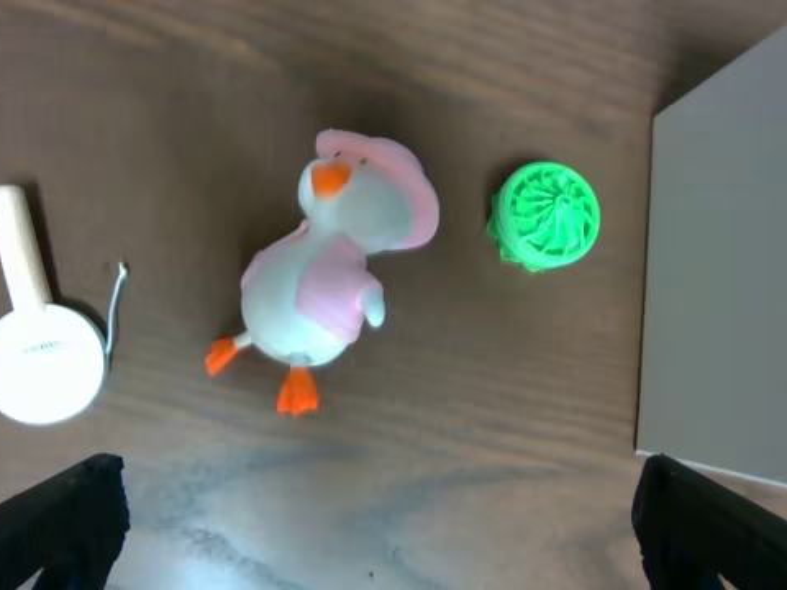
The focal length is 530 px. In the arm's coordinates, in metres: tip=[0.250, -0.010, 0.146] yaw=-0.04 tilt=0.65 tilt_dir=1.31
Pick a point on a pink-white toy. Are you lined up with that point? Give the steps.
Pink-white toy: at (312, 292)
Going straight down, the gripper lands at: (315, 425)
Error right in the picture ≈ -0.006 m
Error up in the picture ≈ 0.054 m
Picture right, in the arm's axes = (cos(yaw), sin(yaw)) = (cos(-0.04), sin(-0.04)) = (0.999, -0.040)
Picture up, in the arm's axes = (-sin(yaw), cos(yaw)) = (0.040, 0.999)
Move = error right · picture right + error up · picture up = -0.006 · (0.999, -0.040) + 0.054 · (0.040, 0.999) = (-0.004, 0.054) m
New position = tip + move = (0.250, -0.010) + (-0.004, 0.054) = (0.246, 0.044) m
Distance to move = √((-0.004)² + 0.054²) = 0.054 m
Lined up (within 0.02 m)? 0.054 ≥ 0.02, so no
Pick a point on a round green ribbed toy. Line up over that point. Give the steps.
Round green ribbed toy: at (545, 220)
Going straight down, the gripper lands at: (315, 425)
Error right in the picture ≈ 0.105 m
Error up in the picture ≈ 0.097 m
Picture right, in the arm's axes = (cos(yaw), sin(yaw)) = (cos(-0.04), sin(-0.04)) = (0.999, -0.040)
Picture up, in the arm's axes = (-sin(yaw), cos(yaw)) = (0.040, 0.999)
Move = error right · picture right + error up · picture up = 0.105 · (0.999, -0.040) + 0.097 · (0.040, 0.999) = (0.109, 0.093) m
New position = tip + move = (0.250, -0.010) + (0.109, 0.093) = (0.359, 0.083) m
Distance to move = √(0.109² + 0.093²) = 0.143 m
Lined up before the move (within 0.02 m)? 0.143 ≥ 0.02, so no
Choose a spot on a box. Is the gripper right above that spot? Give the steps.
Box: at (768, 408)
Going straight down, the gripper lands at: (315, 425)
Error right in the picture ≈ 0.164 m
Error up in the picture ≈ 0.011 m
Picture right, in the arm's axes = (cos(yaw), sin(yaw)) = (cos(-0.04), sin(-0.04)) = (0.999, -0.040)
Picture up, in the arm's axes = (-sin(yaw), cos(yaw)) = (0.040, 0.999)
Move = error right · picture right + error up · picture up = 0.164 · (0.999, -0.040) + 0.011 · (0.040, 0.999) = (0.164, 0.004) m
New position = tip + move = (0.250, -0.010) + (0.164, 0.004) = (0.414, -0.006) m
Distance to move = √(0.164² + 0.004²) = 0.164 m
Lined up (within 0.02 m)? 0.164 ≥ 0.02, so no
